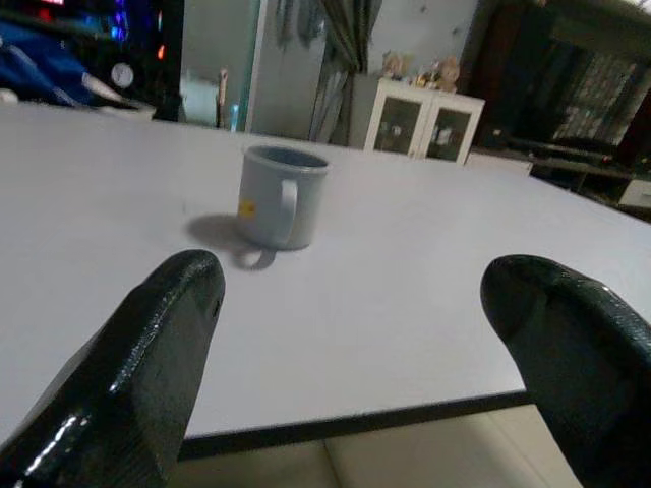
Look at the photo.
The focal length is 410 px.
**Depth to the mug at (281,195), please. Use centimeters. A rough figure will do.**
34 cm

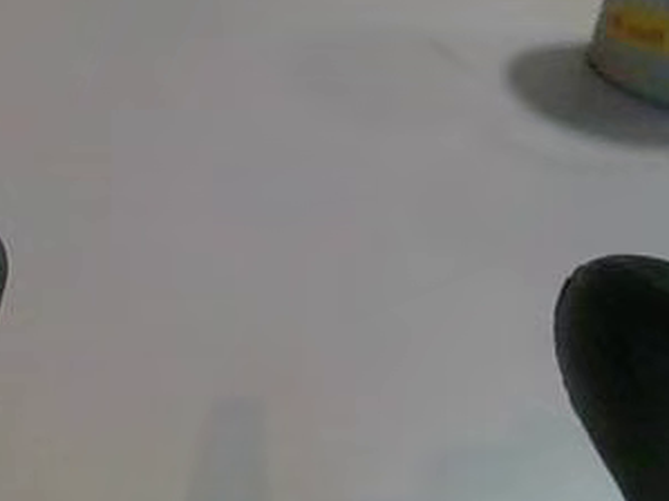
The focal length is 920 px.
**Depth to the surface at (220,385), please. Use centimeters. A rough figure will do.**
23 cm

